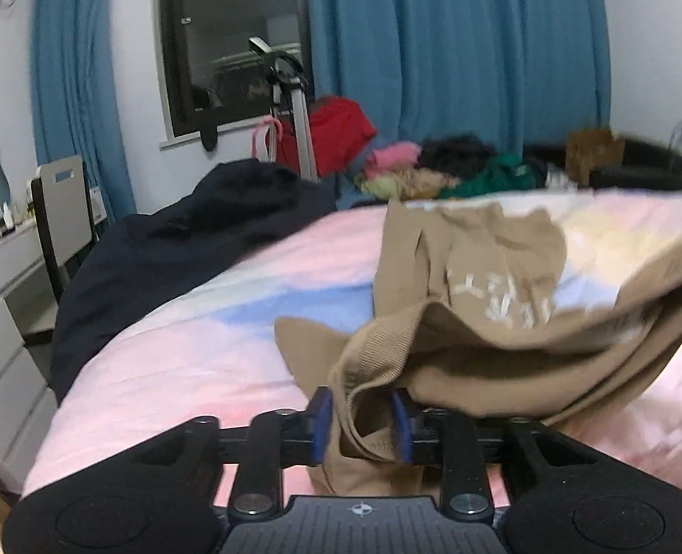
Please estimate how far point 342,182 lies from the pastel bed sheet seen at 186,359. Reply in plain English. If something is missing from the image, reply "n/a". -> The estimated distance from the pastel bed sheet seen at 186,359 to point 342,182 is 125.1 cm.
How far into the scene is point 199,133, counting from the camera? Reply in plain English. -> The image puts point 199,133 at a depth of 161.0 cm.
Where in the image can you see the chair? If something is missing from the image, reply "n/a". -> 60,211
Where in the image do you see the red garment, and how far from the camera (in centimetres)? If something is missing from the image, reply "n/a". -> 330,132, 122.1 cm
